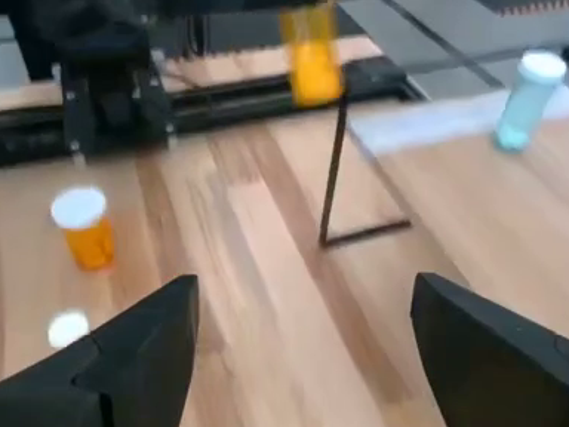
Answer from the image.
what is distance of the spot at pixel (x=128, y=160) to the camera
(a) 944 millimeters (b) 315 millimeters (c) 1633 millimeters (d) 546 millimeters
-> d
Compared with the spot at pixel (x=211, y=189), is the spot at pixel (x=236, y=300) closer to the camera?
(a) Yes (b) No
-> a
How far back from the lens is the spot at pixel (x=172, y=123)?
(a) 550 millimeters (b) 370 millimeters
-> a
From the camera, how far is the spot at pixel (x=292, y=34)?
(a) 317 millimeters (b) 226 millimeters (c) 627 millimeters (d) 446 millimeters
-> b
